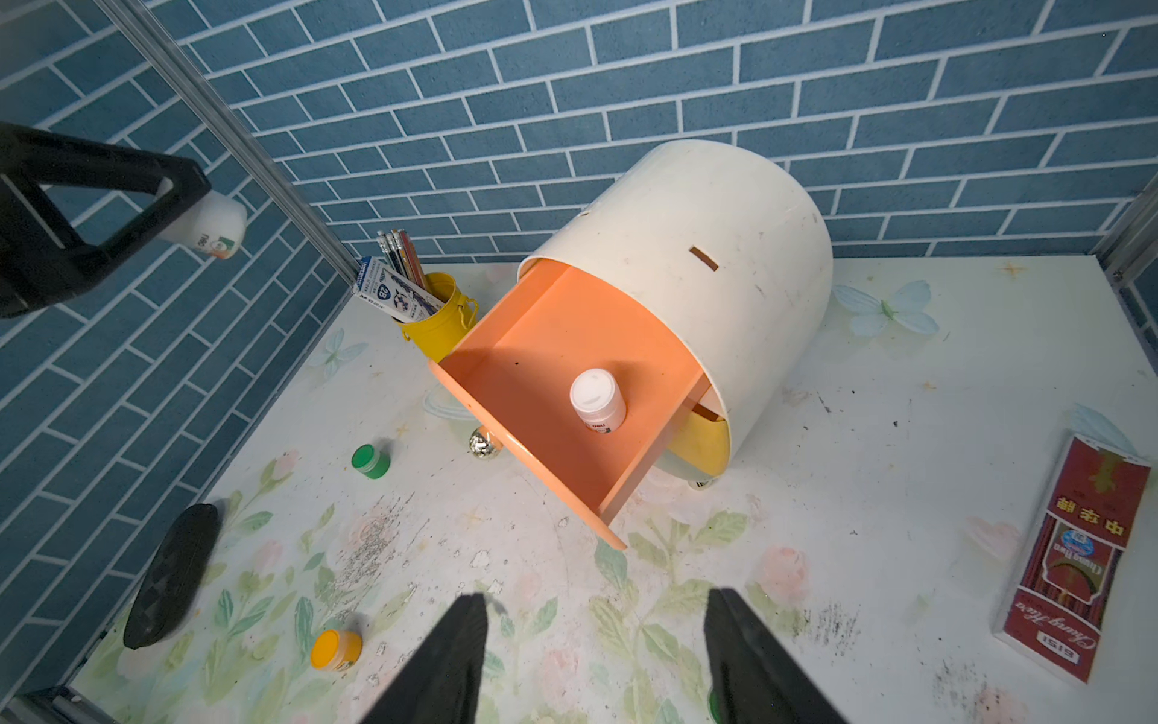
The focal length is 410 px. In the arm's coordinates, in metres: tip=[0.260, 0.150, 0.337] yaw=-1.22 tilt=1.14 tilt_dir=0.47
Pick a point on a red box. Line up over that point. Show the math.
Red box: at (1051, 614)
Going straight down, the gripper lands at: (686, 687)
Offset right in the image ≈ 0.283 m
Offset up in the image ≈ 0.040 m
Image right, in the arm's axes = (cos(yaw), sin(yaw)) = (cos(-1.22), sin(-1.22)) = (0.344, -0.939)
Image up, in the arm's axes = (-sin(yaw), cos(yaw)) = (0.939, 0.344)
Move = offset right × image right + offset up × image up = 0.283 × (0.344, -0.939) + 0.040 × (0.939, 0.344) = (0.135, -0.252) m
Goal = tip + move = (0.260, 0.150) + (0.135, -0.252) = (0.395, -0.102) m
Distance to move = √(0.135² + (-0.252)²) = 0.286 m
Lined up already (within 0.02 m)? 0.286 ≥ 0.02, so no
